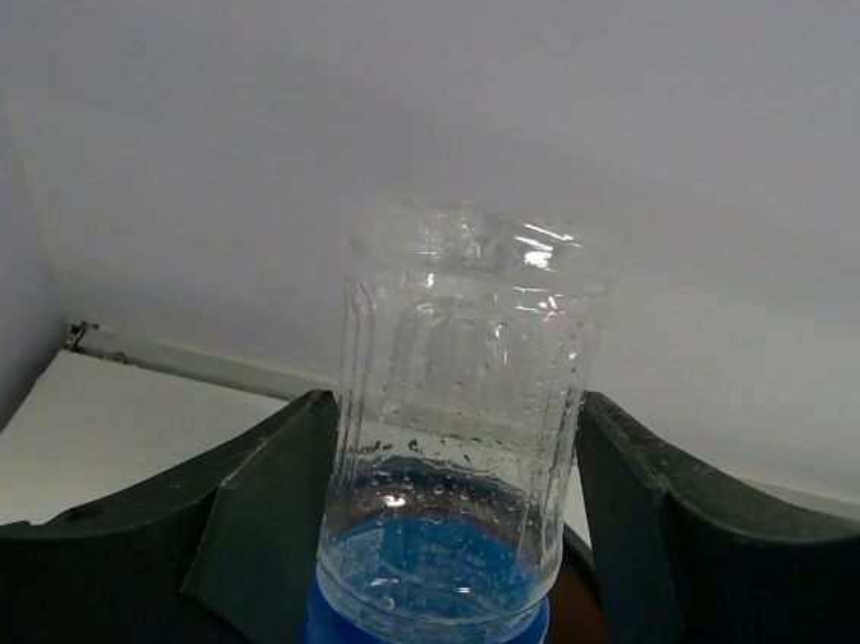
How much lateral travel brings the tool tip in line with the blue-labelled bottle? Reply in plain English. Compared with the fingertips, the blue-labelled bottle sits off to the side by 0.006 meters to the left.
